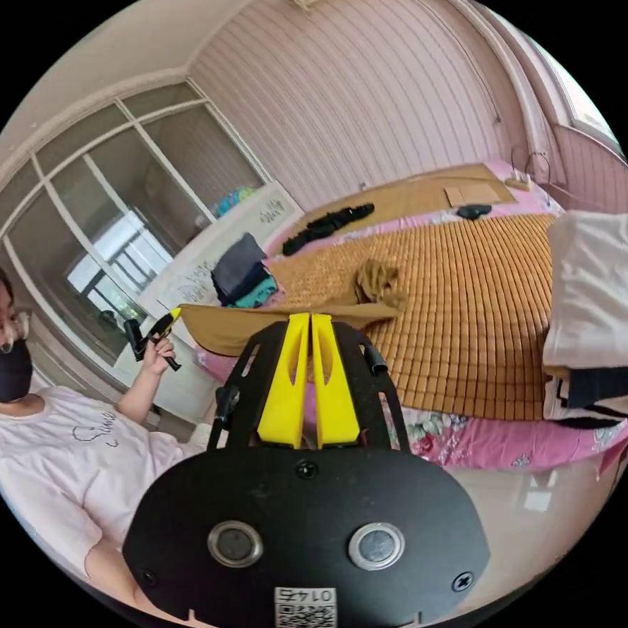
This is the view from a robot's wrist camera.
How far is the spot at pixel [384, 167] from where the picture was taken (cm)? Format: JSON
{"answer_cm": 152.2}
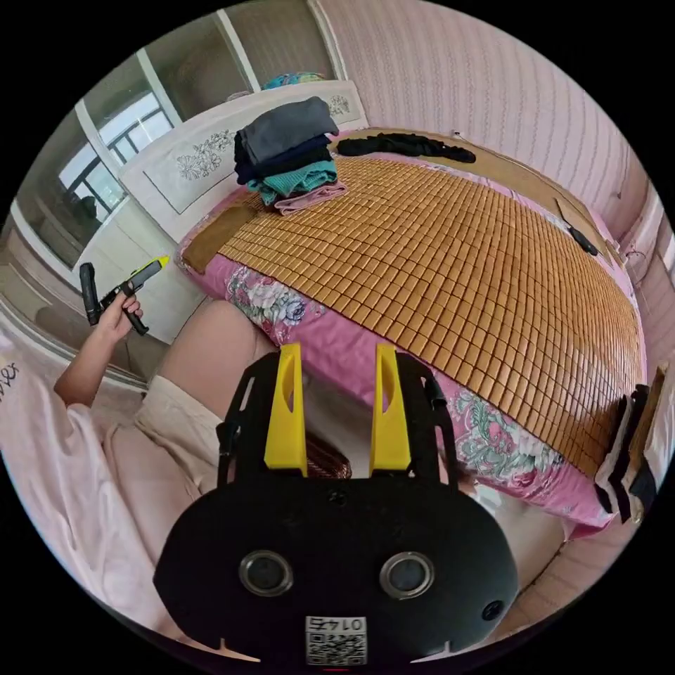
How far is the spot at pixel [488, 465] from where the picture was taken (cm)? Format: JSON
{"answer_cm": 21.9}
